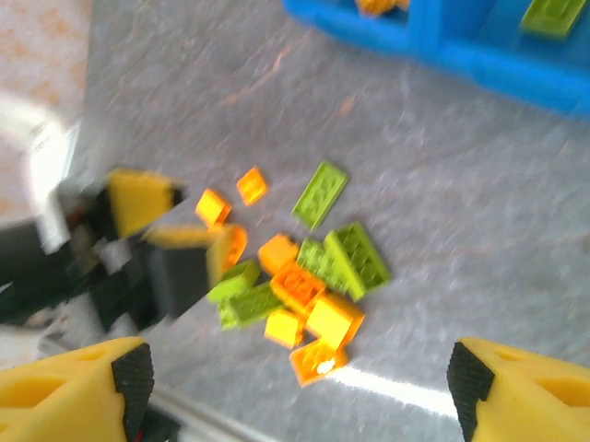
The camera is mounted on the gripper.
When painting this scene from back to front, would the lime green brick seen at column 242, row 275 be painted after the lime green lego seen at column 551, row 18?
No.
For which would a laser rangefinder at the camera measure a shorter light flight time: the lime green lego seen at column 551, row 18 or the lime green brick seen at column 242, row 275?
The lime green lego.
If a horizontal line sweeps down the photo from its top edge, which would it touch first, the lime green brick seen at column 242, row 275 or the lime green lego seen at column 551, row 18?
The lime green lego.
